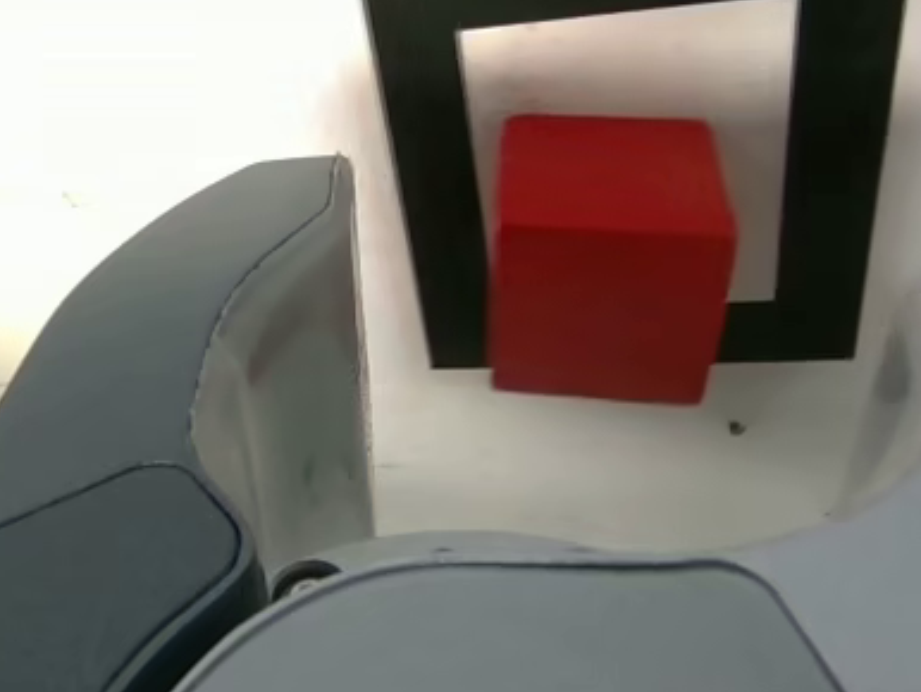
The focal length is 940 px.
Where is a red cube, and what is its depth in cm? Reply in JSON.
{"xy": [616, 225], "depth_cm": 15.8}
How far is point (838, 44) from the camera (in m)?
0.171
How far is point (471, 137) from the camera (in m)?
0.196
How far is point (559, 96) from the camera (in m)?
0.187
